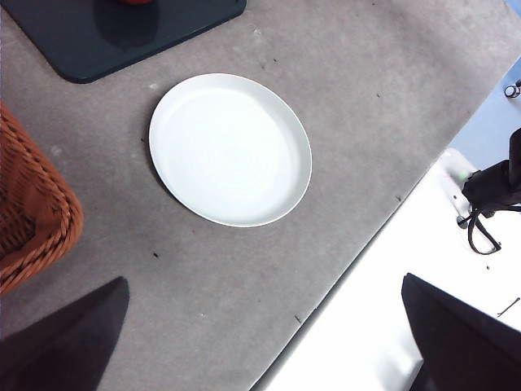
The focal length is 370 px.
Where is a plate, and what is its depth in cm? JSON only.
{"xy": [229, 148], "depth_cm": 42.4}
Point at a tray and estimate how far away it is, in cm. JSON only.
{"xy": [74, 41], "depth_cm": 39.3}
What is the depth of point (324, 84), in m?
0.521
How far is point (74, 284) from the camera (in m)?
0.324
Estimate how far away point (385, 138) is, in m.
0.530
